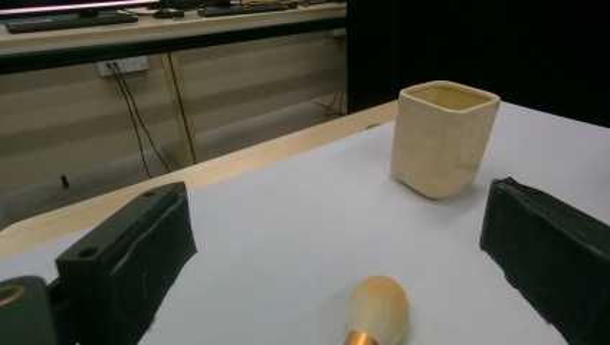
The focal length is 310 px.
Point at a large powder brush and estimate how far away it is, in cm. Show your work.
Location: (376, 306)
Edges: (347, 310), (409, 310)
Span in pixels = 409 - 347 = 62 px
Real span ≈ 4.2 cm
Distance from the camera = focal length · real span / span in pixels = 310 · 4.2 / 62 = 21.0 cm
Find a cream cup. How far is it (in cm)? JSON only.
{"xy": [440, 135], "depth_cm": 30.6}
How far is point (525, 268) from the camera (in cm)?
7.5
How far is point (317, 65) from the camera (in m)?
1.749
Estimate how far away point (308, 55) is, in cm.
168.6
